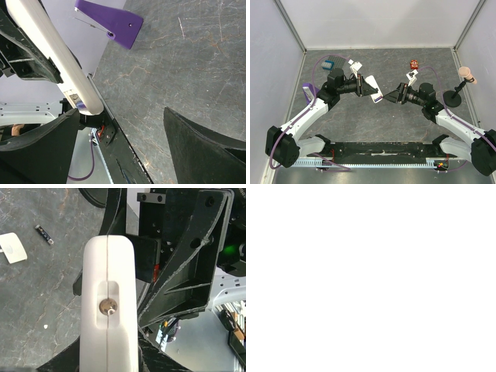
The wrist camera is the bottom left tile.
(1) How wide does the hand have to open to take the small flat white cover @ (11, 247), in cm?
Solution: 3.7 cm.
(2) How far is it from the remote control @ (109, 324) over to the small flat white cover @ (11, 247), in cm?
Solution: 36.5 cm.
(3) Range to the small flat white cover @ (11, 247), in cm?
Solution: 38.0 cm.
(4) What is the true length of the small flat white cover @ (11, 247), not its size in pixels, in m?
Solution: 0.052 m.
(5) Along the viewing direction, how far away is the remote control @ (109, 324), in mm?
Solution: 69 mm.
